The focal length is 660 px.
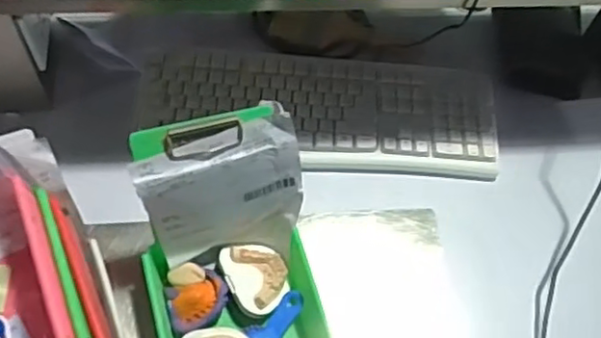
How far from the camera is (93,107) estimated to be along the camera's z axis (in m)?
0.776

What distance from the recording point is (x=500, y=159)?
2.609ft

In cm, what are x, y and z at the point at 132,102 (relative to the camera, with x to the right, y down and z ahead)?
(-19.8, -7.8, 76.8)

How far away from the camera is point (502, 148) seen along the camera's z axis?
81.0 centimetres

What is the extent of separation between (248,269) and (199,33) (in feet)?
1.060

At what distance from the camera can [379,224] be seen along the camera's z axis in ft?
2.389

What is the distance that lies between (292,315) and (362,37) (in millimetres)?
381

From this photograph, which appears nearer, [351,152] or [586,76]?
[351,152]

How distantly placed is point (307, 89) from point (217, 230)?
23.3cm

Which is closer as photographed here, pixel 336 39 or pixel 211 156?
pixel 211 156

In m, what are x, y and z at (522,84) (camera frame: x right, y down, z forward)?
(0.288, -0.110, 0.854)

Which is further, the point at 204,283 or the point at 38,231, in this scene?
the point at 204,283

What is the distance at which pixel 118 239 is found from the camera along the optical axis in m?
0.703

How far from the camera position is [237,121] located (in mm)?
562

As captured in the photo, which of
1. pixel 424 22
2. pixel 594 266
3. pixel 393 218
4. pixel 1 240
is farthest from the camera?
pixel 594 266

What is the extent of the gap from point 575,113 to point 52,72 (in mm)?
650

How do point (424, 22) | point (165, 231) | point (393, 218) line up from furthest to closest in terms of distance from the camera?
point (424, 22), point (393, 218), point (165, 231)

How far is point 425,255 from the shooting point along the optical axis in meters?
0.713

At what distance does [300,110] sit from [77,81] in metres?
0.268

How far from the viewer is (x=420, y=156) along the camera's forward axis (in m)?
0.761

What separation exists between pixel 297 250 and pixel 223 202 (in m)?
0.099

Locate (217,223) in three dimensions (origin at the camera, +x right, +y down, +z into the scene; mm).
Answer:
(-80, 53, 631)

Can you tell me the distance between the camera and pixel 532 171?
78.7cm
